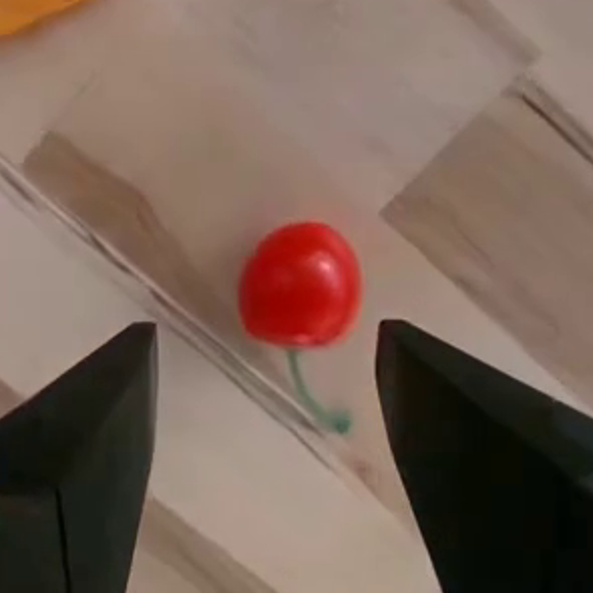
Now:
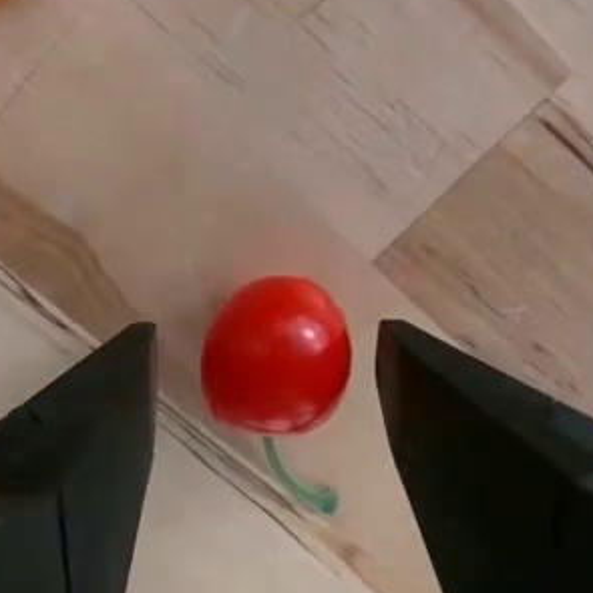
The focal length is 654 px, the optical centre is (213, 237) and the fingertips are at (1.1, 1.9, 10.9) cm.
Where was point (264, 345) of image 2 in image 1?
[289, 275]
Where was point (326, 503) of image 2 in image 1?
[340, 423]
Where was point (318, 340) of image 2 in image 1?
[334, 271]
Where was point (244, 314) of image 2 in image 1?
[272, 252]
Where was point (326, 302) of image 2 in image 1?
[341, 242]
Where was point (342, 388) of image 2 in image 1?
[355, 310]
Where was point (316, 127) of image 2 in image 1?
[330, 103]
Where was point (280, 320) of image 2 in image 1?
[302, 255]
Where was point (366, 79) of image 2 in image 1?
[371, 61]
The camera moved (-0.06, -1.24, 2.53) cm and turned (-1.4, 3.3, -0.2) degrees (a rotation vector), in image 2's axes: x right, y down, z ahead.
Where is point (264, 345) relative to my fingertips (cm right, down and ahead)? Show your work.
Same point in image 1: (289, 275)
Lens distortion: small
With the camera's turn undone = (289, 275) rotated by (1.4, -3.3, 0.2) degrees = (251, 259)
Shift in y = 259 − 345 = -86 px
Pixels from centre = 259 − 237 = 22 px
Depth = (focal length × move down − pixels from centre × move ahead) ÷ shift = (654 × (-1.24) − 22 × 2.53) ÷ (-86) = (-810.96 − 55.66) ÷ (-86) = -866.62 ÷ (-86) = 10.1 cm
Right of the camera = (x − centre x) × depth ÷ focal length = (264 − 213) × 10.1 ÷ 654 = 0.8 cm
Down from the camera = (y − centre y) × depth ÷ focal length = (345 − 237) × 10.1 ÷ 654 = 1.7 cm
Offset = (right, down, depth) − fingertips = (0.8, 1.7, 10.1) − (1.1, 1.9, 10.9) = (-0.3, -0.2, -0.8) cm
Between the fingers? yes
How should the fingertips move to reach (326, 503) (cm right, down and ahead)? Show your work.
Same point in image 1: (340, 423)
Lens distortion: small
With the camera's turn undone = (340, 423) rotated by (1.4, -3.3, 0.2) degrees = (300, 405)
Shift in y = 405 − 503 = -98 px
Pixels from centre = 405 − 237 = 168 px
Depth = (focal length × move down − pixels from centre × move ahead) ÷ shift = (654 × (-1.24) − 168 × 2.53) ÷ (-98) = (-810.96 − 425.04) ÷ (-98) = -1236 ÷ (-98) = 12.6 cm
Right of the camera = (x − centre x) × depth ÷ focal length = (326 − 213) × 12.6 ÷ 654 = 2.2 cm
Down from the camera = (y − centre y) × depth ÷ focal length = (503 − 237) × 12.6 ÷ 654 = 5.1 cm
Offset = (right, down, depth) − fingertips = (2.2, 5.1, 12.6) − (1.1, 1.9, 10.9) = (1.1, 3.2, 1.7) cm
Between the fingers? no
